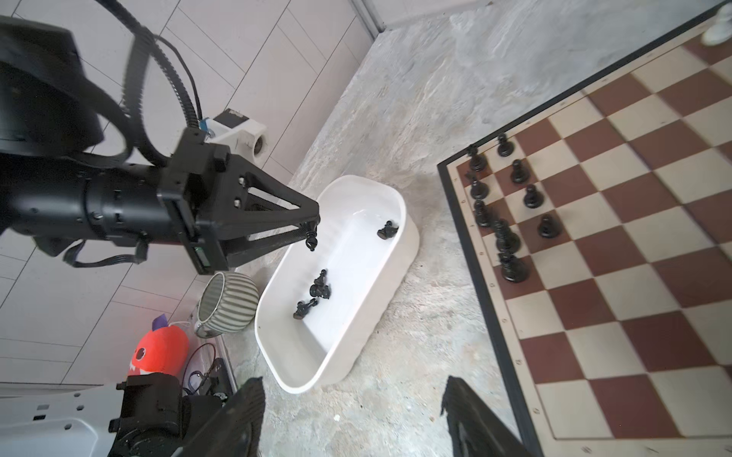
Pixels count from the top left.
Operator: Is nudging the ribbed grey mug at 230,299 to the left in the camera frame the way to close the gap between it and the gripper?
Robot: no
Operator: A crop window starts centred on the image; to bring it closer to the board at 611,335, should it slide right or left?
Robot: right
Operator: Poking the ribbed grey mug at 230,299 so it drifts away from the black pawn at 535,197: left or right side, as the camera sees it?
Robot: right
